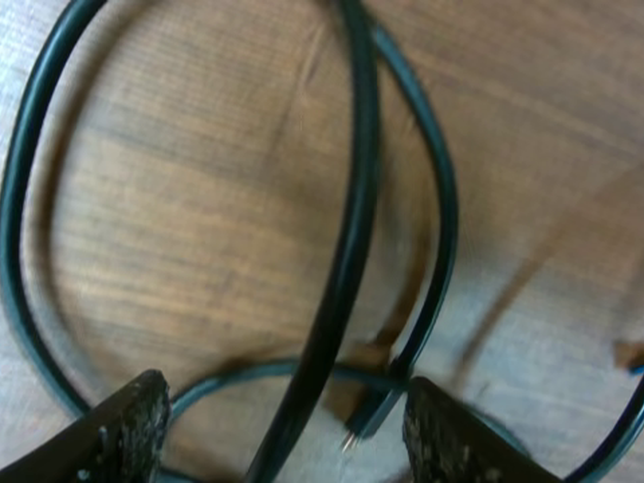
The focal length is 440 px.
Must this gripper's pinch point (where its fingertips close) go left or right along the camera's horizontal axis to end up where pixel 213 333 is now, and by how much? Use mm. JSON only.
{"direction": "left", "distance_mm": 26}

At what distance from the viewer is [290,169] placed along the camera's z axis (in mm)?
132

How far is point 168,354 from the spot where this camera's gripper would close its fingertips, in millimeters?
54

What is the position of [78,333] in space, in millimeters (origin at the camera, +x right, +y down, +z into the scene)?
(-72, 27, 123)

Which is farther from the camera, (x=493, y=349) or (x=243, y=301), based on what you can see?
(x=493, y=349)

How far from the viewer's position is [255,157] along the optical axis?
12.8 cm

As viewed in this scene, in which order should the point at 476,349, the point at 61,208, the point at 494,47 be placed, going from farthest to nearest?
the point at 476,349, the point at 494,47, the point at 61,208

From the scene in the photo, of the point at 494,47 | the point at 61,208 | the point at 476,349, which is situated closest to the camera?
the point at 61,208

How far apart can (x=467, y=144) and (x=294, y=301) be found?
0.252 ft

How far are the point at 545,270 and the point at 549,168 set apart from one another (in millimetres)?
37

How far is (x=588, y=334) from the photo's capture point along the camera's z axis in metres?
0.18

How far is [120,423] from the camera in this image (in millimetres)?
68

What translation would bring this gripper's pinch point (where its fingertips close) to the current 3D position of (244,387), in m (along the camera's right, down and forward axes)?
(-0.018, 0.014, 0.046)

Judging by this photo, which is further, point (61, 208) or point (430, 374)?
point (430, 374)

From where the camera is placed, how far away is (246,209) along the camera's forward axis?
0.13 meters

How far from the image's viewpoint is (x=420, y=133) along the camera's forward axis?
14.1cm

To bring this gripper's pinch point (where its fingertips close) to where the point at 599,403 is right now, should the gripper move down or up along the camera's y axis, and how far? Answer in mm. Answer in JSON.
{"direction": "down", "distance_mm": 33}

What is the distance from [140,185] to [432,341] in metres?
0.11

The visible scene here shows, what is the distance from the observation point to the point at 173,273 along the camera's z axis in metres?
0.13

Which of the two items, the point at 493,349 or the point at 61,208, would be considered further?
the point at 493,349

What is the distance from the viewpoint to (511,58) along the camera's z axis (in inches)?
5.74

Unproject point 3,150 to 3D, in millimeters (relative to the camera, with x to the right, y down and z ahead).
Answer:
(-84, -24, 109)

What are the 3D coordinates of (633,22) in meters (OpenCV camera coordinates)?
(0.107, -0.075, 0.156)

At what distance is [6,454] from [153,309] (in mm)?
62

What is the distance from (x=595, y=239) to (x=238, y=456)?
15.2 cm

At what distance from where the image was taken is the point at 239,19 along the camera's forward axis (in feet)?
0.39

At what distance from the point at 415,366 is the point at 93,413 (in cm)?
11.5
